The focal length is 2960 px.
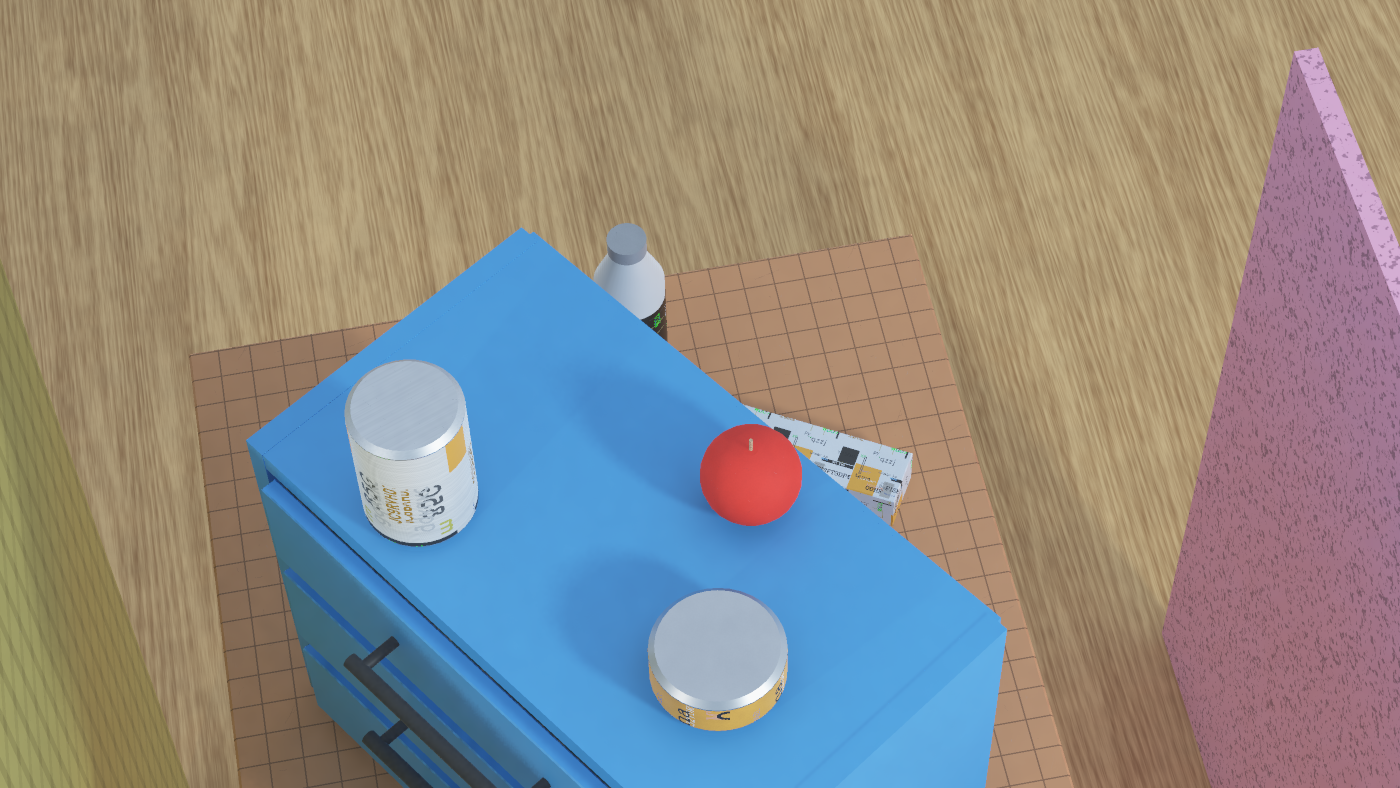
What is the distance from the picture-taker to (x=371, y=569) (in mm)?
1891

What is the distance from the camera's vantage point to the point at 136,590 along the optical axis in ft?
10.410

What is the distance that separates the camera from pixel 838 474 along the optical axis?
225.7cm

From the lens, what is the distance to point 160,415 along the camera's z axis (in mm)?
3299

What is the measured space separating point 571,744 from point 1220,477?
1.137m

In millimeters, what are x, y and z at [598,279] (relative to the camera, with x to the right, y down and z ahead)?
(-77, -87, 2252)

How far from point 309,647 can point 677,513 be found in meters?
0.354

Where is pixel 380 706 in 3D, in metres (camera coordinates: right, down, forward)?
(-0.220, 0.215, 2.042)

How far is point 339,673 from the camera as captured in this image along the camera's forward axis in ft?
6.859

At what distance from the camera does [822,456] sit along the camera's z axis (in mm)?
2267

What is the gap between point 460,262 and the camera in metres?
3.410

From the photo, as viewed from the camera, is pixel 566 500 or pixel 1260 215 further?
pixel 1260 215

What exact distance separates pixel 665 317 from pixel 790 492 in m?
0.468

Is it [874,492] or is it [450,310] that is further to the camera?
[874,492]

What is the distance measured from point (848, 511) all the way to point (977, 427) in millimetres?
1399

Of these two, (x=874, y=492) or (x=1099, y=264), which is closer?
(x=874, y=492)

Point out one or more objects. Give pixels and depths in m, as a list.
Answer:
- can [717, 659]: 1.790 m

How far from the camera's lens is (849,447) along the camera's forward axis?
89.40 inches
